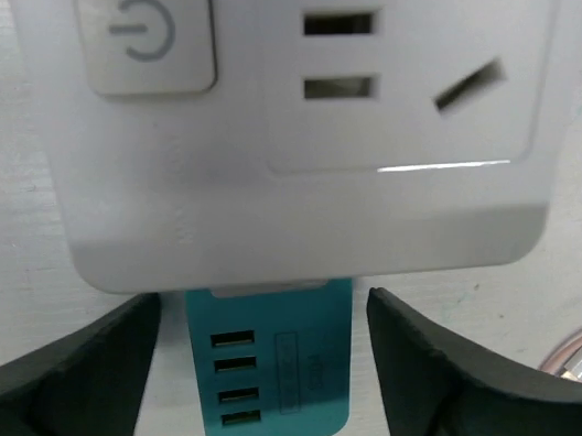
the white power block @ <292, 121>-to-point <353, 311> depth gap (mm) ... 92
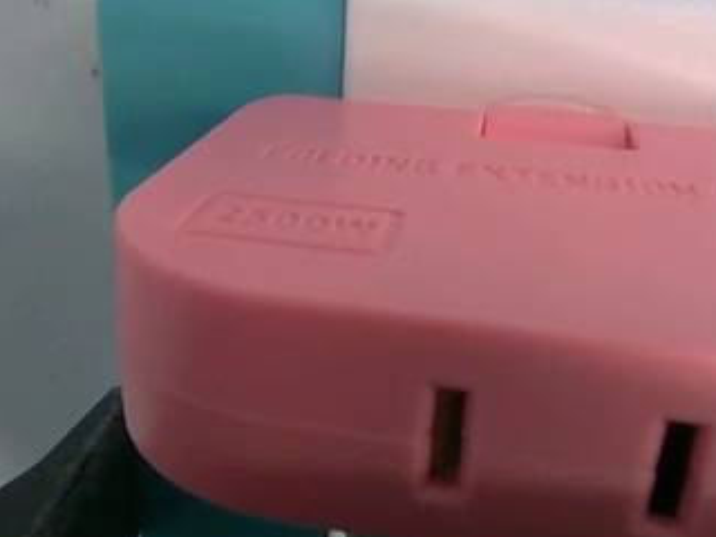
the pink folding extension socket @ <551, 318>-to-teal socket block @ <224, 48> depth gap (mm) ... 42
